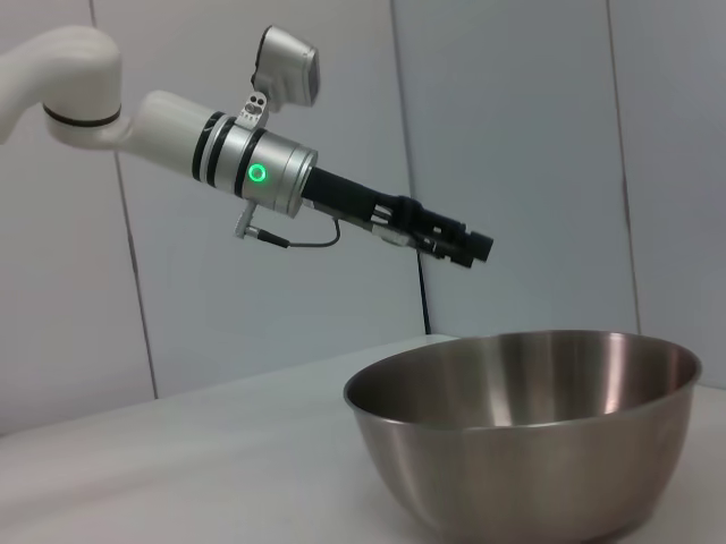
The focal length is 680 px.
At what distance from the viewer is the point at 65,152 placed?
81.4 centimetres

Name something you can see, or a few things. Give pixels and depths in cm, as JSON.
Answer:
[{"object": "counter", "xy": [171, 477], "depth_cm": 58.5}]

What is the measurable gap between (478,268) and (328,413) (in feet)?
1.080

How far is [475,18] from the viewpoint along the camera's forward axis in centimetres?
86.4

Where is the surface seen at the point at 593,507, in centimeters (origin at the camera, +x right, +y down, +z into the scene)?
(11.9, 12.5, 37.0)

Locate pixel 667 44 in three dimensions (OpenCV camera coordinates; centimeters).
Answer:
(27.0, -20.9, 63.2)

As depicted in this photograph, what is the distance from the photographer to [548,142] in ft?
2.576

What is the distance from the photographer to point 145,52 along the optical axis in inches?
33.65

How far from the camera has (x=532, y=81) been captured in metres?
0.794

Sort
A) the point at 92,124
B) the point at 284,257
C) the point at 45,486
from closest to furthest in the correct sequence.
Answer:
the point at 92,124 → the point at 45,486 → the point at 284,257

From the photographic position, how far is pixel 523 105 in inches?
31.98

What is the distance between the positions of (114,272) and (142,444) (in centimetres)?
24.8

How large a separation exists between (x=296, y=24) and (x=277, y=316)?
0.402 m

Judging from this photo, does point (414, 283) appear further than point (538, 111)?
Yes

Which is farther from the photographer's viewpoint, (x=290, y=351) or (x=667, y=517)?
(x=290, y=351)

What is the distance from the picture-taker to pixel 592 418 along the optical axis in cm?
35.3

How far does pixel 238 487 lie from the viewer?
21.42 inches

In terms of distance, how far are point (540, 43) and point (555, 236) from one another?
0.712ft
